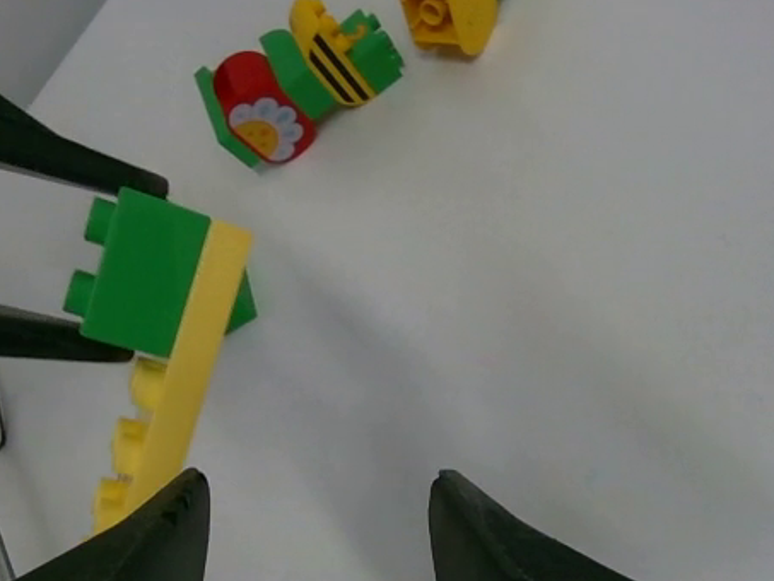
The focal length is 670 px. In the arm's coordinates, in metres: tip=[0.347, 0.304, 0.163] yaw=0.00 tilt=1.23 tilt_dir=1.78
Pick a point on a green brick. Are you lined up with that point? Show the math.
Green brick: pixel (132, 305)
Spot straight below the gripper: (528, 544)
Error right in the image ≈ -0.023 m
Error up in the image ≈ 0.035 m
Image right, in the arm's axes = (cos(yaw), sin(yaw)) = (cos(0.00), sin(0.00)) = (1.000, 0.000)
Image up, in the arm's axes = (-sin(yaw), cos(yaw)) = (0.000, 1.000)
Move = error right × image right + error up × image up = -0.023 × (1.000, 0.000) + 0.035 × (0.000, 1.000) = (-0.023, 0.035) m
Target = tip + move = (0.347, 0.304) + (-0.023, 0.035) = (0.324, 0.339) m
Length of the move = √((-0.023)² + 0.035²) = 0.042 m
Lined up (within 0.02 m)? 0.042 ≥ 0.02, so no
